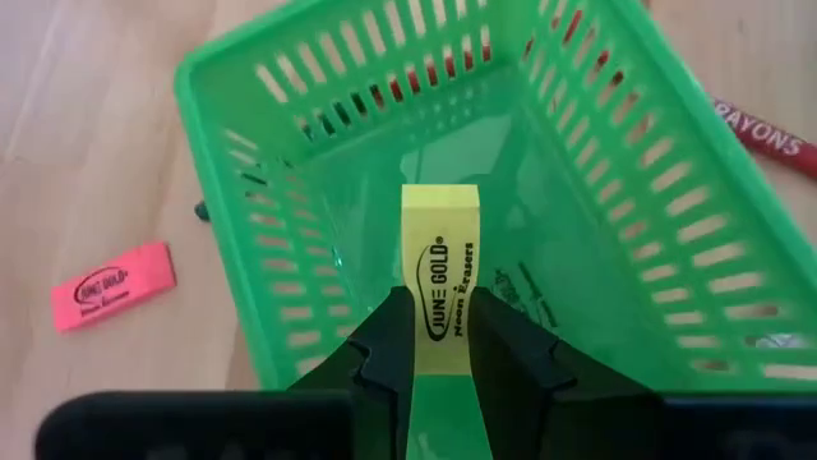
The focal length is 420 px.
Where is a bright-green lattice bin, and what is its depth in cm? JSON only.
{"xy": [613, 192], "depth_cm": 12.3}
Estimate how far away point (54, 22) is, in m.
0.21
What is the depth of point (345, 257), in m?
0.15
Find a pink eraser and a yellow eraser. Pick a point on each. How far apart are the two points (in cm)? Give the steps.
Pink eraser: at (112, 285), depth ≈ 16.2 cm
Yellow eraser: at (441, 275), depth ≈ 10.1 cm
Difference in the image plane ≈ 12.4 cm
Depth difference = 16.2 - 10.1 = 6.1 cm
Straight-line distance = sqrt(difference in the image plane^2 + depth difference^2) = sqrt(12.4^2 + 6.1^2) = 13.8 cm
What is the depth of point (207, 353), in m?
0.15
